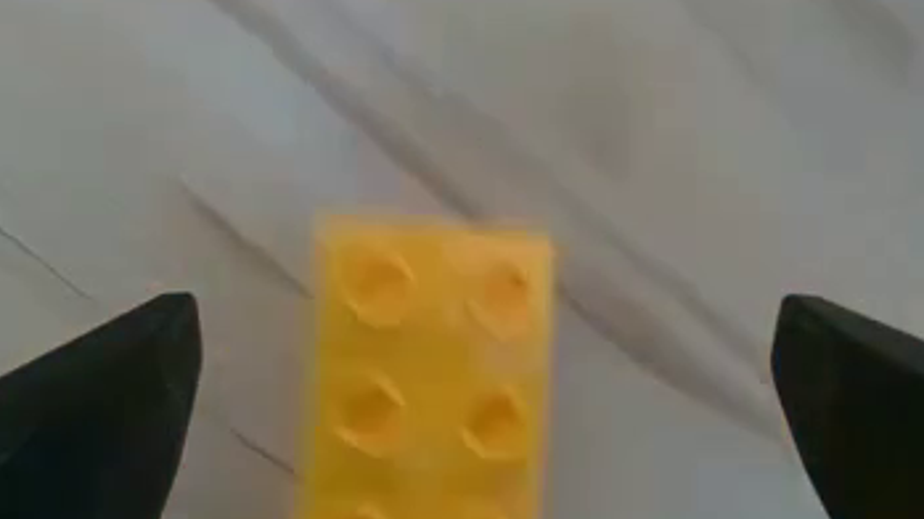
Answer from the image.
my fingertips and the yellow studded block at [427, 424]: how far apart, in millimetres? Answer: 14 millimetres.
